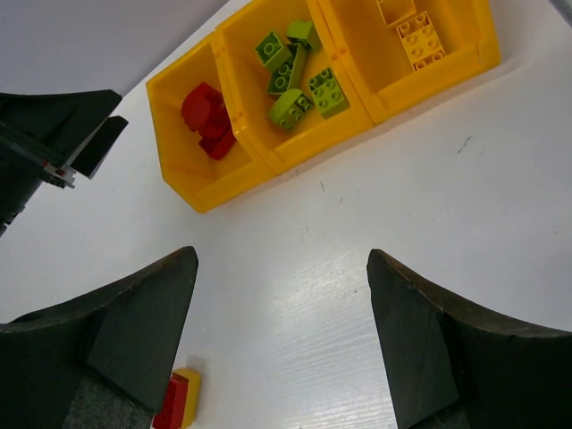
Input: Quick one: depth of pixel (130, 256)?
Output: Maybe 536 millimeters.
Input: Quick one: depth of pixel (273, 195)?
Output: Maybe 425 millimeters.
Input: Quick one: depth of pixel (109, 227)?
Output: Maybe 569 millimeters.
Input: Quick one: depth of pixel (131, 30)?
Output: Maybe 502 millimeters.
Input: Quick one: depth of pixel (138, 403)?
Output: Maybe 97 millimeters.
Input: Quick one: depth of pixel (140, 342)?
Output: Maybe 98 millimeters.
